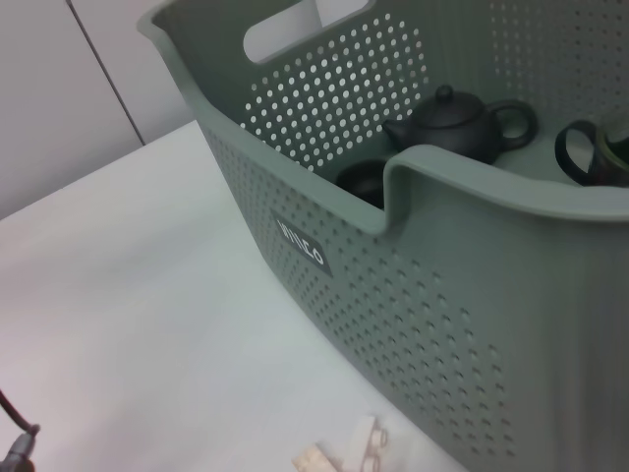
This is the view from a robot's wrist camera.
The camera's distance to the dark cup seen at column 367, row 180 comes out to 19.0 inches.
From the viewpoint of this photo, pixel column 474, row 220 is 6.0 inches away.
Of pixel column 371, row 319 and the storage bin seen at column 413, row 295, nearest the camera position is the storage bin seen at column 413, row 295.
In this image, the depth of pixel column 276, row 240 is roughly 13.2 inches.
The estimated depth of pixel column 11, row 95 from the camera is 25.8 inches.
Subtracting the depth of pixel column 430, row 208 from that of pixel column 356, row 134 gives 13.1 inches.
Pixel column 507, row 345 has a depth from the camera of 7.0 inches.
